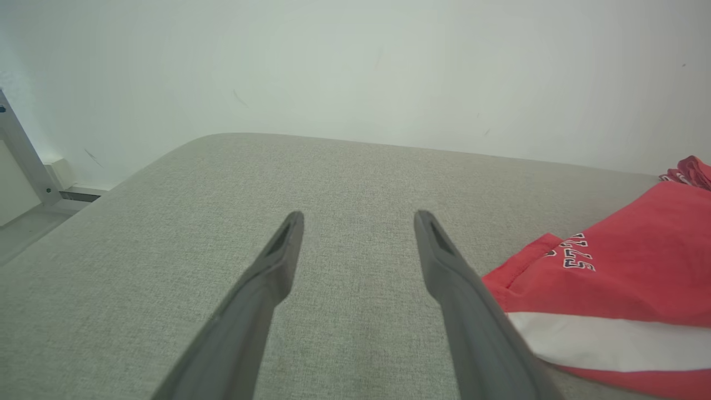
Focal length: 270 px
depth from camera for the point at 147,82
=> ~61.4 cm
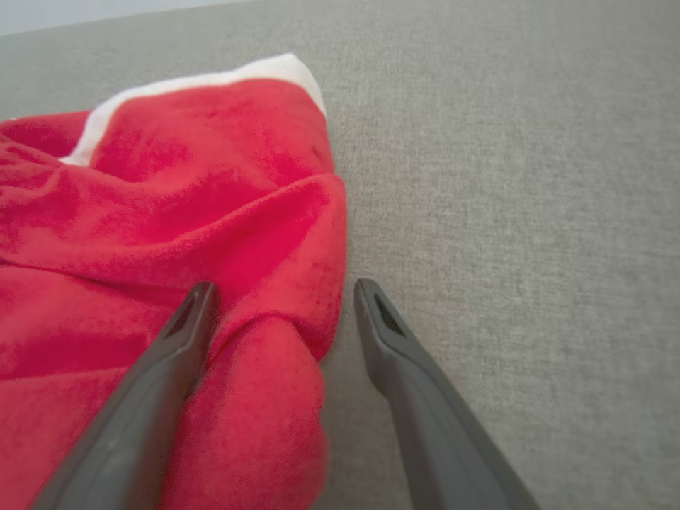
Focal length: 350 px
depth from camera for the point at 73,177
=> ~10.7 cm
